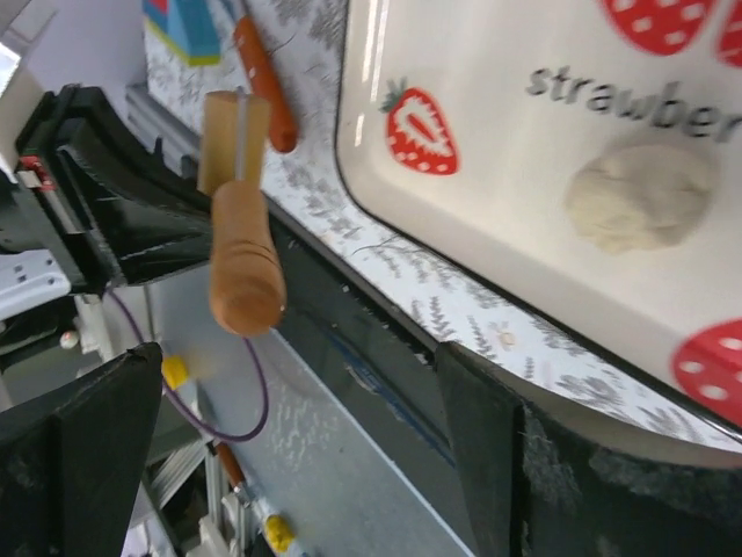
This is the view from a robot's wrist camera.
Query: The dumpling wrapper, relative to the gripper: left side or right side?
a: left b: right
Result: b: right
Query: Project the fingertip-to-dumpling wrapper vector onto the approach axis: how long is it?
a: 61 mm b: 30 mm
Result: a: 61 mm
